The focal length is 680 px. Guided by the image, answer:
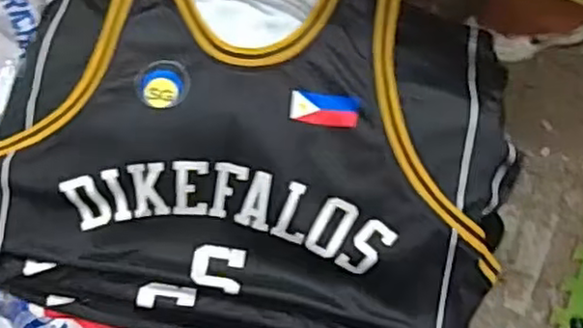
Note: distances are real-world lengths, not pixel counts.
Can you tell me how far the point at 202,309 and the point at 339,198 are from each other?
0.184 m

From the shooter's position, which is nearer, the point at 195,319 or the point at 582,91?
the point at 195,319

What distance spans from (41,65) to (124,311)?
0.910 feet

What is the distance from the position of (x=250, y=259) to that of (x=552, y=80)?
0.793 m

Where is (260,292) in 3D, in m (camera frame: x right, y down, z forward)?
(-0.034, 0.133, 0.705)

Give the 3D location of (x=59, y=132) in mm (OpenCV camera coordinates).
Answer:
(-239, -32, 684)

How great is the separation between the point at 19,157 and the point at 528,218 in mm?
917

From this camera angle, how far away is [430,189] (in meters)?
0.694

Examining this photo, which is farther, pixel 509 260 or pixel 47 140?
pixel 509 260

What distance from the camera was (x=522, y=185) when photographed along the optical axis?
4.157 ft

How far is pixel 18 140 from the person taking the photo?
691 millimetres

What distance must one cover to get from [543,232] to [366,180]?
2.230ft

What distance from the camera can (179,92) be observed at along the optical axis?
2.231 ft

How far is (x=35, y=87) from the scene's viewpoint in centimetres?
70.7

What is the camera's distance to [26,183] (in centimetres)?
69.2

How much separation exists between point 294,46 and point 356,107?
3.50 inches

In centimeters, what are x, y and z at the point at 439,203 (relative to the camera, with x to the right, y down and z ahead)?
(14.7, 3.9, 69.1)

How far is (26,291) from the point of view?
72.0 centimetres

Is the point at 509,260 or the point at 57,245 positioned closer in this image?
the point at 57,245

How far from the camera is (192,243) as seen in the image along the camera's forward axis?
28.43 inches

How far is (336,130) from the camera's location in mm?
697
